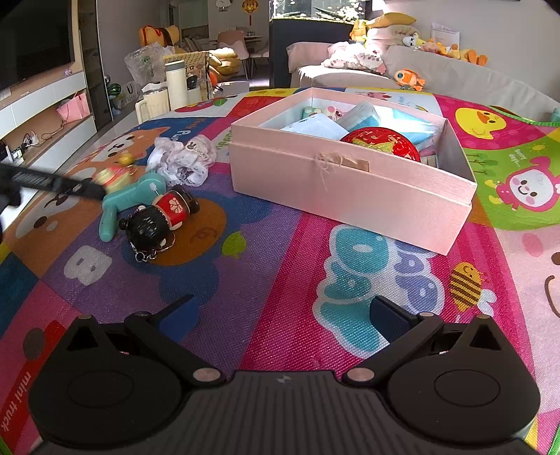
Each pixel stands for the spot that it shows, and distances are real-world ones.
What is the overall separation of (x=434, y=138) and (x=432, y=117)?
0.028m

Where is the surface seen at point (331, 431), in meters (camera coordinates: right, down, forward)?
(0.009, 0.037, 0.038)

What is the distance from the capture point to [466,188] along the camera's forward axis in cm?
14.0

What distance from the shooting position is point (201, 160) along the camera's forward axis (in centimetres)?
24.6

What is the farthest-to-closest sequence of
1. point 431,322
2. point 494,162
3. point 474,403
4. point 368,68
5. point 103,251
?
point 368,68, point 494,162, point 103,251, point 431,322, point 474,403

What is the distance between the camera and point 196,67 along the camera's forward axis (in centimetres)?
81.2

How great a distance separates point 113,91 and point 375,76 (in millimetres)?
2846

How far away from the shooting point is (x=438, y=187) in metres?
0.150

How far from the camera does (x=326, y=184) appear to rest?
190 millimetres

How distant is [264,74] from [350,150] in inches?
161.58

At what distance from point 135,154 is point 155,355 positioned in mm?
345

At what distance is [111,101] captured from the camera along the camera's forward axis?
7.635ft

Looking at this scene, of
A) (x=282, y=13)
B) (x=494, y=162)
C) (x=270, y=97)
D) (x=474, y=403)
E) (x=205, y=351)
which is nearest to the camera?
(x=474, y=403)

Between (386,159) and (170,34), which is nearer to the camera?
(386,159)

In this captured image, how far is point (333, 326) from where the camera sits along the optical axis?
5.57 inches

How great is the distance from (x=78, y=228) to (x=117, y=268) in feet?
0.299

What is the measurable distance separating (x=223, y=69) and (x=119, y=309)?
227.3cm

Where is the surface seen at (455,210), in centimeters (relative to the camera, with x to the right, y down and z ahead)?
(12.0, -1.7, 15.2)

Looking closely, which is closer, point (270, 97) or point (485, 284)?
point (485, 284)

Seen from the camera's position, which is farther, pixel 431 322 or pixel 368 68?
pixel 368 68

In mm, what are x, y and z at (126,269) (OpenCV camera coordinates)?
(-116, 26, 169)

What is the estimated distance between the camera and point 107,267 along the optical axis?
0.169 meters

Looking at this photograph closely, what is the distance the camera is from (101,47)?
1842 millimetres
